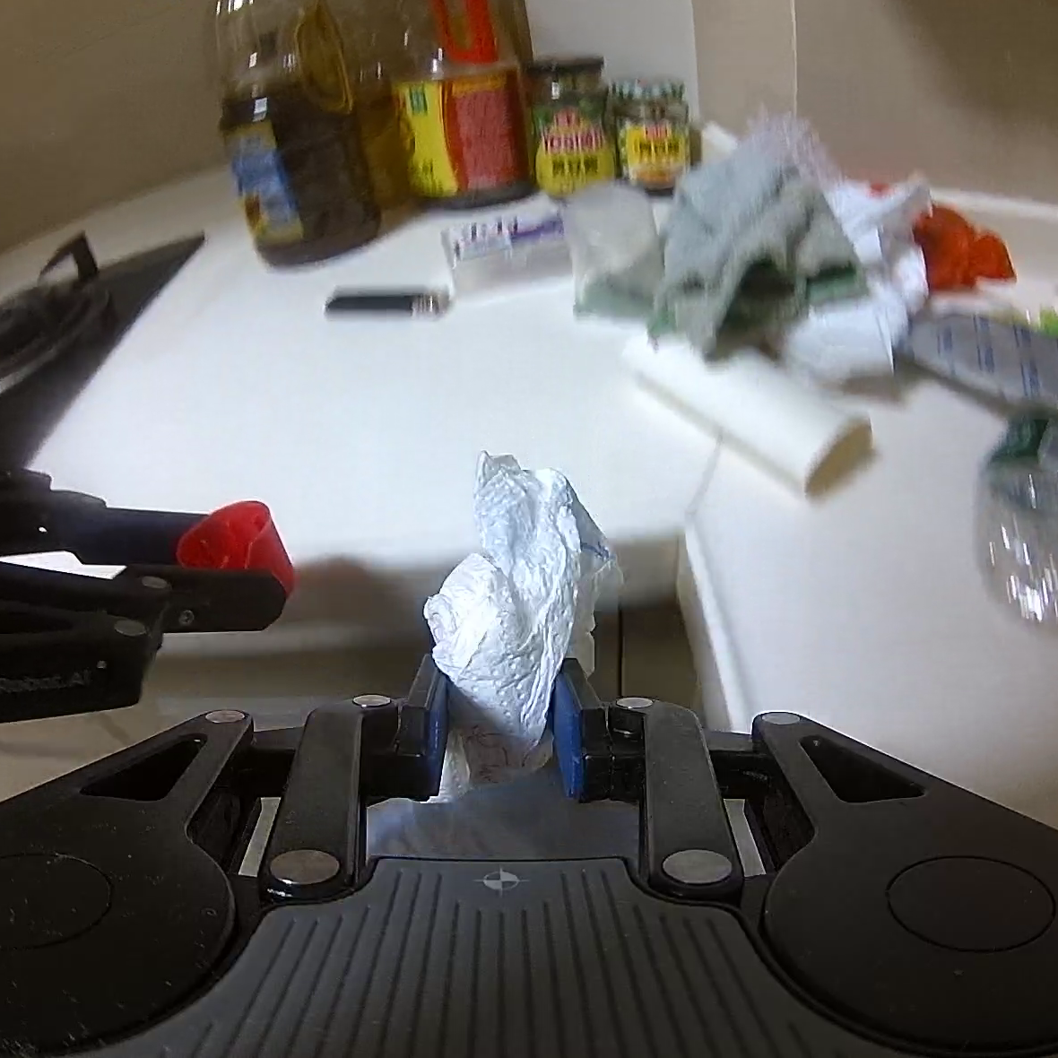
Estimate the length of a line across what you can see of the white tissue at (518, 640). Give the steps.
Actual span: about 3.6 cm
Edges: (425, 606), (591, 668)
Span in the image = sqrt((591 - 425)^2 + (668 - 606)^2) = 177 px
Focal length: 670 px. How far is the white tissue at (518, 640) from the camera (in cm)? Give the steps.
Distance = focal length * actual span / span in the image = 670 * 3.6 / 177 = 13.6 cm
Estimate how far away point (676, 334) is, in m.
0.278
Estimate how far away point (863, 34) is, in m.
0.274
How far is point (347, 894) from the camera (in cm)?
5.4
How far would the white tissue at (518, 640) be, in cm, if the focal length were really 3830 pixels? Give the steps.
Distance = focal length * actual span / span in the image = 3830 * 3.6 / 177 = 77.9 cm
